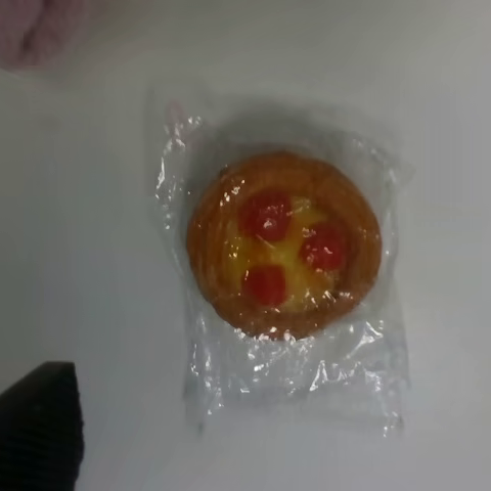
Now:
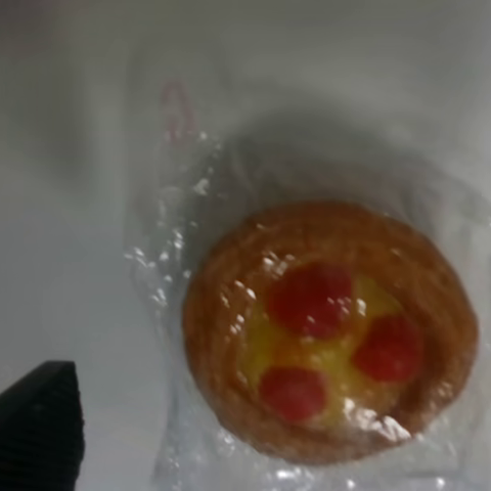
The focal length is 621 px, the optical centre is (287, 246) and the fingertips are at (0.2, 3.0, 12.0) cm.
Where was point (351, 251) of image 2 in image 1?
[287, 178]
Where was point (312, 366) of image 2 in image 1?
[273, 263]
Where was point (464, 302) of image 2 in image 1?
[364, 204]
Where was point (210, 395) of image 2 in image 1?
[209, 295]
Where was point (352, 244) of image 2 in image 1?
[287, 174]
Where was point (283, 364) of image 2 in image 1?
[254, 264]
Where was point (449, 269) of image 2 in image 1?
[353, 186]
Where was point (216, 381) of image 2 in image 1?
[212, 281]
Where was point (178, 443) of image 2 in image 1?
[196, 341]
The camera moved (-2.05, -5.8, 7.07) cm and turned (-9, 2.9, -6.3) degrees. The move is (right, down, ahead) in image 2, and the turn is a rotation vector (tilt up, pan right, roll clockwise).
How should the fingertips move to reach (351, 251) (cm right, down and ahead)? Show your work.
Same point in image 1: (287, 178)
Lens distortion: small
Without the rotation = (287, 178) rotated by (9, -2.9, 6.3) degrees = (268, 75)
Disparity in y = 75 − 251 = -176 px
Pixels from centre = 75 − 246 = -171 px
Depth = (focal length × move down − pixels from centre × move ahead) / disparity = (621 × (-5.8) − (-171) × 7.07) / (-176) = (-3601.8 − (-1208.97)) / (-176) = -2392.83 / (-176) = 13.6 cm
Right of the camera = (x − centre x) × depth / focal length = (351 − 287) × 13.6 / 621 = 1.4 cm
Down from the camera = (y − centre y) × depth / focal length = (251 − 246) × 13.6 / 621 = 0.1 cm
From the fingertips = (right, down, depth) − fingertips = (1.4, 0.1, 13.6) − (0.2, 3.0, 12.0) = (1.2, -2.9, 1.6) cm
Between the fingers? no
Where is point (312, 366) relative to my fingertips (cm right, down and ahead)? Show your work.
Same point in image 1: (273, 263)
Lens distortion: small
Without the rotation = (273, 263) rotated by (9, -2.9, 6.3) degrees = (245, 162)
Disparity in y = 162 − 366 = -204 px
Pixels from centre = 162 − 246 = -84 px
Depth = (focal length × move down − pixels from centre × move ahead) / disparity = (621 × (-5.8) − (-84) × 7.07) / (-204) = (-3601.8 − (-593.88)) / (-204) = -3007.92 / (-204) = 14.7 cm
Right of the camera = (x − centre x) × depth / focal length = (312 − 287) × 14.7 / 621 = 0.6 cm
Down from the camera = (y − centre y) × depth / focal length = (366 − 246) × 14.7 / 621 = 2.8 cm
From the fingertips = (right, down, depth) − fingertips = (0.6, 2.8, 14.7) − (0.2, 3.0, 12.0) = (0.4, -0.2, 2.7) cm
Between the fingers? no
